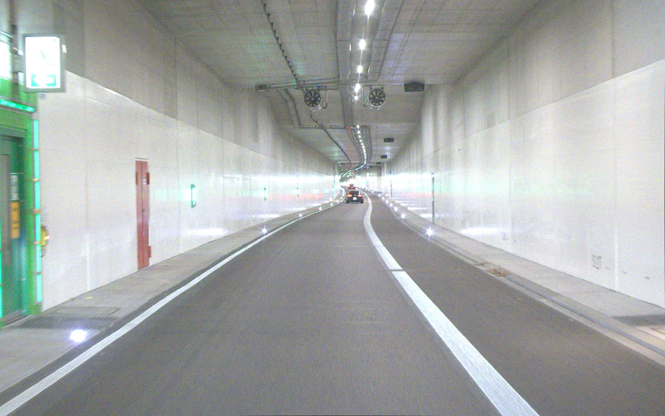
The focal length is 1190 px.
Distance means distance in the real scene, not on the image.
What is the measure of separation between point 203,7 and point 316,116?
39.5 m

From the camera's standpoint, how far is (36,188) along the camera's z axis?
13.5 metres

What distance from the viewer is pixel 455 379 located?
32.1 ft

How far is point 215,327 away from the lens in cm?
1332

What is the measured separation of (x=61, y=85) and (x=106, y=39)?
4.81 metres

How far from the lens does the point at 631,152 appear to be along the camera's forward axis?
16446 mm

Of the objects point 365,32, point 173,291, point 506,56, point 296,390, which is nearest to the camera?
point 296,390

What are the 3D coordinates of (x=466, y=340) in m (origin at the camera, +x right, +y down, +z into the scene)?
(1.41, 1.41, 12.33)

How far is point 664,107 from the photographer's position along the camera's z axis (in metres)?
14.8

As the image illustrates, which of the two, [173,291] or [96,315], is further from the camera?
[173,291]

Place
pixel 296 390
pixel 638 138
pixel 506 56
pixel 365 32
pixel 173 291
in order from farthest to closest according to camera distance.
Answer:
pixel 506 56 > pixel 365 32 > pixel 173 291 > pixel 638 138 > pixel 296 390

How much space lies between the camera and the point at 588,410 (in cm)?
846

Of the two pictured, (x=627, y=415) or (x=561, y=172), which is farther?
(x=561, y=172)

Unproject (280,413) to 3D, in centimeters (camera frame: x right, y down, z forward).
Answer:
(-35, 144, 822)

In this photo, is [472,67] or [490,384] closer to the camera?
[490,384]

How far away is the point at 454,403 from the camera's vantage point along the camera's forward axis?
875cm

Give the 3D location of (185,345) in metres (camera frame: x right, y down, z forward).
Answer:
(-1.42, 1.38, 11.66)

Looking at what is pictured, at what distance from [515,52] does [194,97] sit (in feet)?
25.0

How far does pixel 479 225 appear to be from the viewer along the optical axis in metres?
36.1

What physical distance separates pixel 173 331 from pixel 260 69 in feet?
71.1

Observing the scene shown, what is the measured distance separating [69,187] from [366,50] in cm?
1565

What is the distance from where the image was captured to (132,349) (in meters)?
11.5

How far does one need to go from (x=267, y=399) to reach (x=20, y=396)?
183cm
